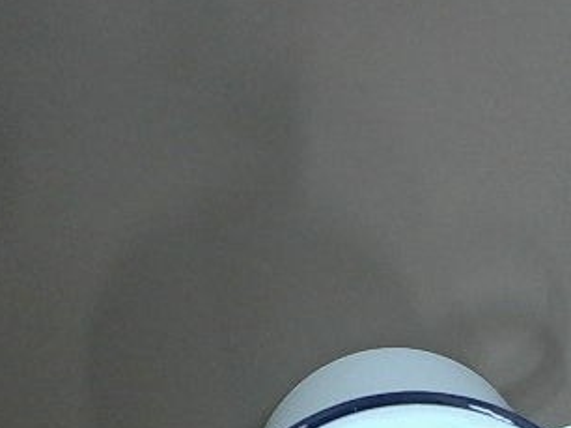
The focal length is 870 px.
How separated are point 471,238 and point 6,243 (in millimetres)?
162

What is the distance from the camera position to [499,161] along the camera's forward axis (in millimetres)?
299

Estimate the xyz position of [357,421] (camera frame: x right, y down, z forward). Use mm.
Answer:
(16, 47, 199)

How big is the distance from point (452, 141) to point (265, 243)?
0.245 feet

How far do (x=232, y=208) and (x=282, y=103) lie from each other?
4.1 cm

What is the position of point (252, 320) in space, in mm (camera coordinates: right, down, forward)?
(-11, 37, 307)

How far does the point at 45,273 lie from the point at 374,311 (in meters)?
0.115

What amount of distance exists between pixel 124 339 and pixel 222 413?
0.043m

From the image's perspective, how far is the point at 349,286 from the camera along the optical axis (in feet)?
0.999

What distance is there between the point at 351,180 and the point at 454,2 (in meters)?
0.072

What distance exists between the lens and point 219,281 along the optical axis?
0.308 meters

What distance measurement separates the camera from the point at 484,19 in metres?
0.298

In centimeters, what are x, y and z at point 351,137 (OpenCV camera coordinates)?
(2.3, -2.7, 30.3)

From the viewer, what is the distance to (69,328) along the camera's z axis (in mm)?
312

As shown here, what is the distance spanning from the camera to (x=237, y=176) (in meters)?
0.306

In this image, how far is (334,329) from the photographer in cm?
30.5

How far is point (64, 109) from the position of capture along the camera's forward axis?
31.0 centimetres

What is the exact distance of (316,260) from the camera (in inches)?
12.01
